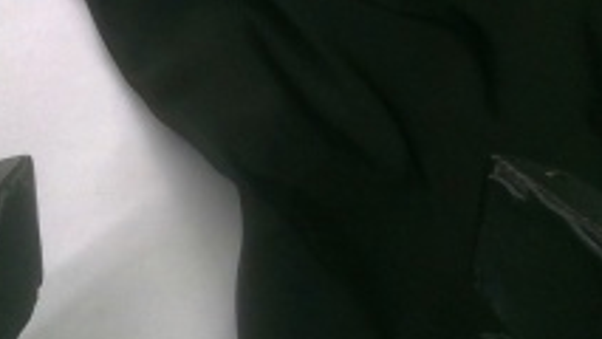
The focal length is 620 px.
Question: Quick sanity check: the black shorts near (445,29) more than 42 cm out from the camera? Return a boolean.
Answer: False

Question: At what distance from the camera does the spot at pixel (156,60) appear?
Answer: Around 14.7 cm.

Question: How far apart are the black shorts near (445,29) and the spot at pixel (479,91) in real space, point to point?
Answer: Around 2.1 cm.

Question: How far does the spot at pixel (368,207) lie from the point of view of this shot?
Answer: Around 14.6 cm.

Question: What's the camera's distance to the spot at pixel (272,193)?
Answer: Around 14.0 cm.

